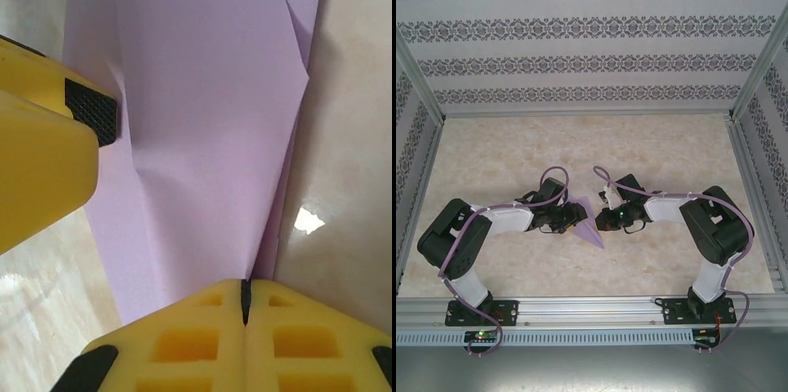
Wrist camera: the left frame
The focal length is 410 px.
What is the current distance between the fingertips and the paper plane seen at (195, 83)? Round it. About 5 centimeters.
